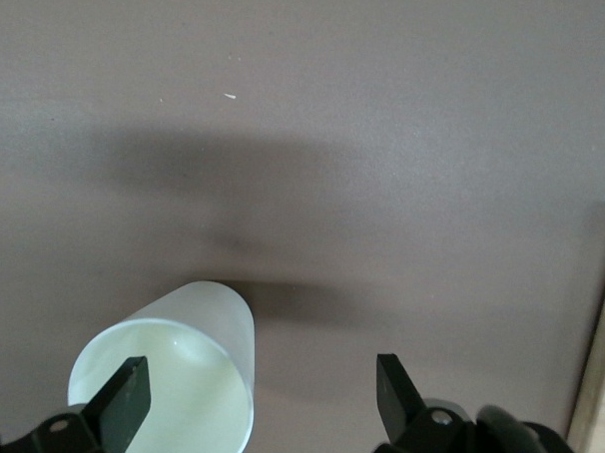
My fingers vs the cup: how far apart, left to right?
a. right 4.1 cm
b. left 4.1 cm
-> b. left 4.1 cm
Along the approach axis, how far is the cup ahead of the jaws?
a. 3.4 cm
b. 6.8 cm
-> b. 6.8 cm
